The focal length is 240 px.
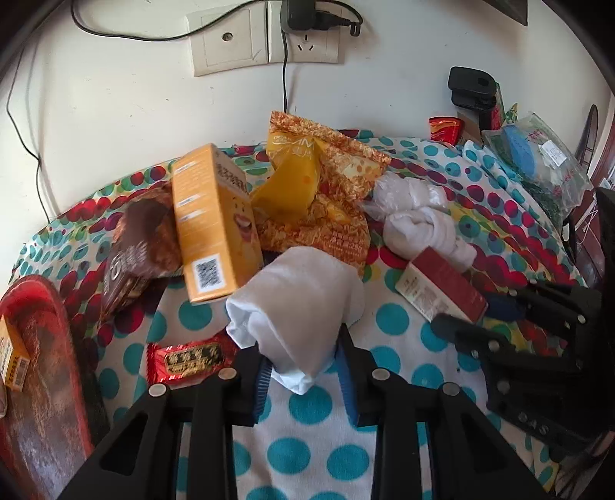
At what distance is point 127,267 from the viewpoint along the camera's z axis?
108 millimetres

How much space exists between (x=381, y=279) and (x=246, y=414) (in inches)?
5.34

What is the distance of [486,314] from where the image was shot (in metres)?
0.127

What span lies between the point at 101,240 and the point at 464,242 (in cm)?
35.2

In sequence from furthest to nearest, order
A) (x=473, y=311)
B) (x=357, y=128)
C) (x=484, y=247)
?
1. (x=357, y=128)
2. (x=484, y=247)
3. (x=473, y=311)

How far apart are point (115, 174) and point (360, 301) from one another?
1.091 feet

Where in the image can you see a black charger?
(298, 14)

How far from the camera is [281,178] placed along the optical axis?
0.157 metres

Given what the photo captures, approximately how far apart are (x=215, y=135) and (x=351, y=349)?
0.931ft

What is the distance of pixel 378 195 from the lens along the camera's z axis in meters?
0.184

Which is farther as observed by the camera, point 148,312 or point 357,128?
point 357,128

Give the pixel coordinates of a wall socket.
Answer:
(303, 42)

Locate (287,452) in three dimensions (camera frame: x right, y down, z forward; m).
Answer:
(-0.009, 0.105, 0.101)

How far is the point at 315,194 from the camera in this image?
0.163m

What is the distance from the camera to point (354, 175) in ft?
0.585

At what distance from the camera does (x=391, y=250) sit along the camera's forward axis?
0.185m

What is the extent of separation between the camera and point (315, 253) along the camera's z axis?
4.50 inches

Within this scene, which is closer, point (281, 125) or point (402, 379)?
point (402, 379)

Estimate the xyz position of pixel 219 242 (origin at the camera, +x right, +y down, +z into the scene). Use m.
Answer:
(-0.041, -0.011, 0.110)
